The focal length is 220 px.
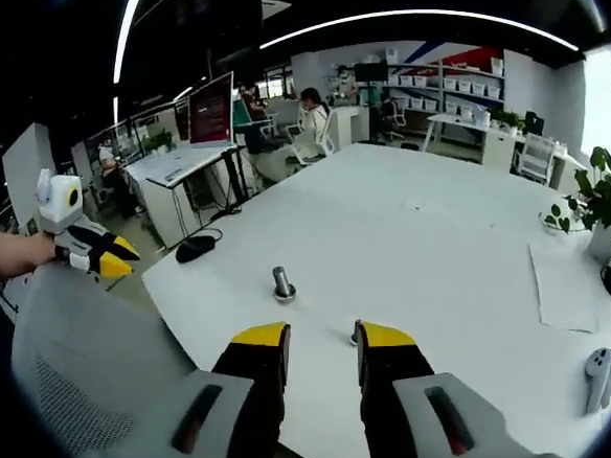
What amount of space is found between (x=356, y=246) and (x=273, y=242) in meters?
0.187

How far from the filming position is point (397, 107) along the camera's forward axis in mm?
3618

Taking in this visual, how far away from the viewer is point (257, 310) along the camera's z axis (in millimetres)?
353

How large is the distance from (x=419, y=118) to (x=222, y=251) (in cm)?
444.2

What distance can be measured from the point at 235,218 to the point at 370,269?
16.43 inches

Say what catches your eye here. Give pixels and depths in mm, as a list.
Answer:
- stud (284, 283): 342 mm

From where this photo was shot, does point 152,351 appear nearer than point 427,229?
Yes

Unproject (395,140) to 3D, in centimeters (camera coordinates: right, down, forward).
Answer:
(168.1, -164.6, 362.3)

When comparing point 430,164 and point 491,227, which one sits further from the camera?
point 430,164

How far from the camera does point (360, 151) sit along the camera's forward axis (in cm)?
100.9

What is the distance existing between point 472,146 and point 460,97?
3.231 feet

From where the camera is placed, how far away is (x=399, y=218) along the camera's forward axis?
511 millimetres

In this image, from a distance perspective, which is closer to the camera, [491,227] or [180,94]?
[491,227]

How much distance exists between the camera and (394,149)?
3.250 ft

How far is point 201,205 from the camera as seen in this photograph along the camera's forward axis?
7.163ft

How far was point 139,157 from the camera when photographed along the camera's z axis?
95.85 inches

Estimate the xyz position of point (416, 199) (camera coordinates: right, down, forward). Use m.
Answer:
(0.318, -0.085, 0.570)

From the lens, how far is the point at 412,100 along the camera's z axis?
11.120ft
